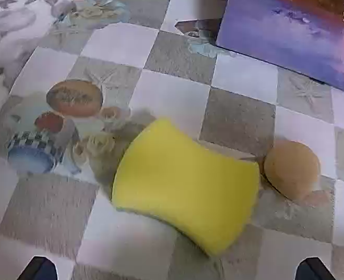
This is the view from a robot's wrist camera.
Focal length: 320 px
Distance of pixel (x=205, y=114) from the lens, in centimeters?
28.5 cm
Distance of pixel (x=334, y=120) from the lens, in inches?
11.9 in
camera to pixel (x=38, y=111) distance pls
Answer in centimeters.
26.8 cm
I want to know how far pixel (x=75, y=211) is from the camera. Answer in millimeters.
229 mm
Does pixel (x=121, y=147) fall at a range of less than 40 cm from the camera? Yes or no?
yes
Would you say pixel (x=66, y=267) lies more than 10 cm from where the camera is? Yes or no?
yes
